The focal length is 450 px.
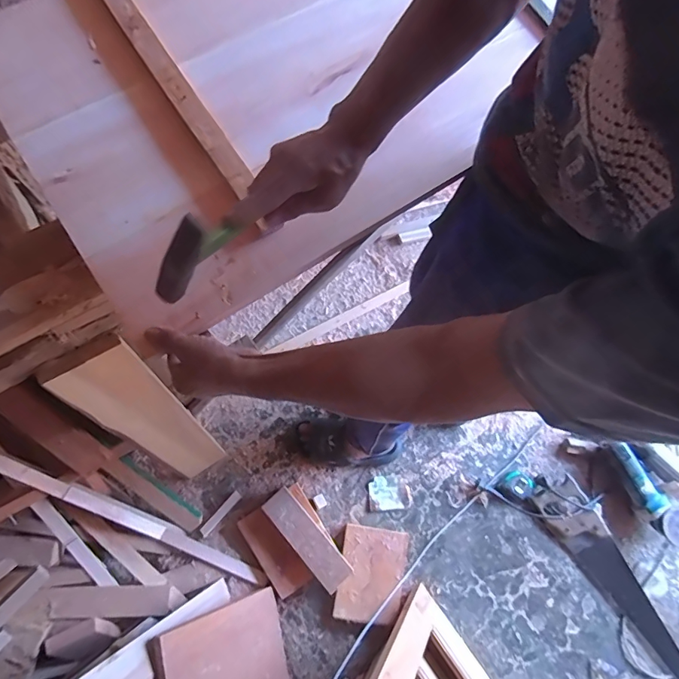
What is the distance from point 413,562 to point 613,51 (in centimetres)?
110.4

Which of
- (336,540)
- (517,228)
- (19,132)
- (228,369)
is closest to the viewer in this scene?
(517,228)

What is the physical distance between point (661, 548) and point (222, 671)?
1087 millimetres

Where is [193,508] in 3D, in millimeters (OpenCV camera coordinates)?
(-361, 419, 1106)

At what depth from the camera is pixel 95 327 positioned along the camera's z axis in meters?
0.615

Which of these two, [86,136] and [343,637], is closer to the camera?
[86,136]

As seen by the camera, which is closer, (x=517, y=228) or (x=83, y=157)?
(x=517, y=228)

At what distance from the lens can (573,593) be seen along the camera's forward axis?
3.588 ft

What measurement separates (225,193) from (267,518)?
0.829 meters

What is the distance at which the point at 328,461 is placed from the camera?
3.749 feet

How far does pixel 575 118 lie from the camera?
0.926ft

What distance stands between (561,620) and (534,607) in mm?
71

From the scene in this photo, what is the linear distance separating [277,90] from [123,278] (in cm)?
32.2

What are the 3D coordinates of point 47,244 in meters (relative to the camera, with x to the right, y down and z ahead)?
(-0.371, -0.121, 0.566)

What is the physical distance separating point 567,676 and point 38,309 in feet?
4.342

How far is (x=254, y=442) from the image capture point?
1.169m

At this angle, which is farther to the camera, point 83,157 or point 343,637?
point 343,637

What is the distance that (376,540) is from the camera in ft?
3.562

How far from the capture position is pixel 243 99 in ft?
1.931

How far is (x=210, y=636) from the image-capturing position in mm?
893

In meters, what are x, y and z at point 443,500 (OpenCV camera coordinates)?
(0.266, 0.413, 1.144)

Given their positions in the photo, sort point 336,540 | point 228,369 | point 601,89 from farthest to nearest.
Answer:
point 336,540
point 228,369
point 601,89

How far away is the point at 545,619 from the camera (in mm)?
1073
